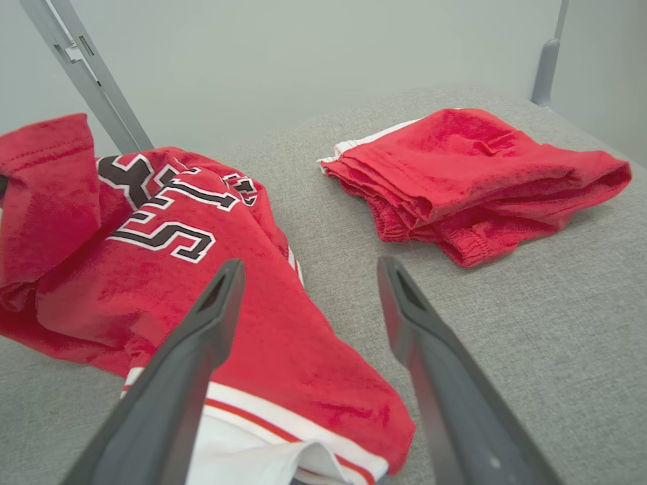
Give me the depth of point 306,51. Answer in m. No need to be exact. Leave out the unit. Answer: 0.68
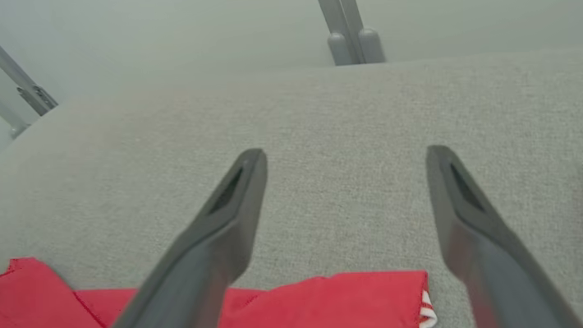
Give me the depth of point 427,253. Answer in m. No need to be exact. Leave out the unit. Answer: 0.27
